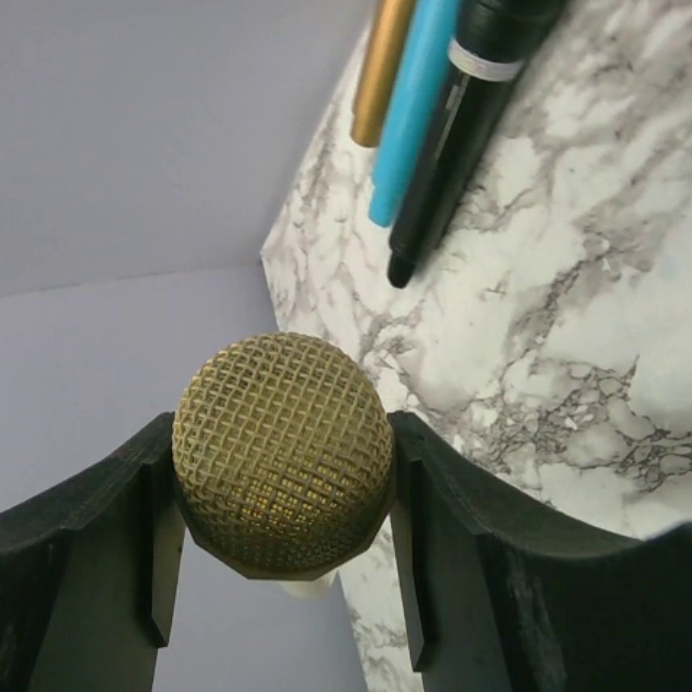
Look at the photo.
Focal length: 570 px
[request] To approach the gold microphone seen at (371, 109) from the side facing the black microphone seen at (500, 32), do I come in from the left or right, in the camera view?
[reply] right
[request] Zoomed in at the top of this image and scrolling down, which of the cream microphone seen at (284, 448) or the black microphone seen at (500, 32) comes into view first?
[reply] the black microphone
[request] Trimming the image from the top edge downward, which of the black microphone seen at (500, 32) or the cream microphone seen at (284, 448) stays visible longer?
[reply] the cream microphone
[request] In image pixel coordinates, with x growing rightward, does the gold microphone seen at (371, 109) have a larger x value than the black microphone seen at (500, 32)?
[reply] no
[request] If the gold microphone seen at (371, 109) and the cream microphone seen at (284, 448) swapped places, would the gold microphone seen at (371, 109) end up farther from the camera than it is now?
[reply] no
